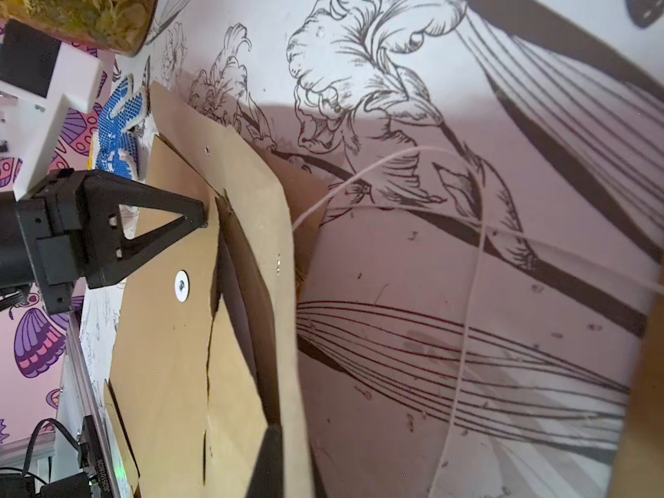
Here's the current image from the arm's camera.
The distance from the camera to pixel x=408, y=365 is 15 centimetres.
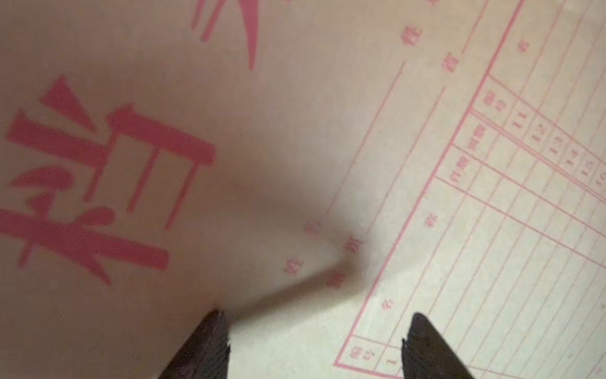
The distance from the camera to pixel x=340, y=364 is 12 centimetres.
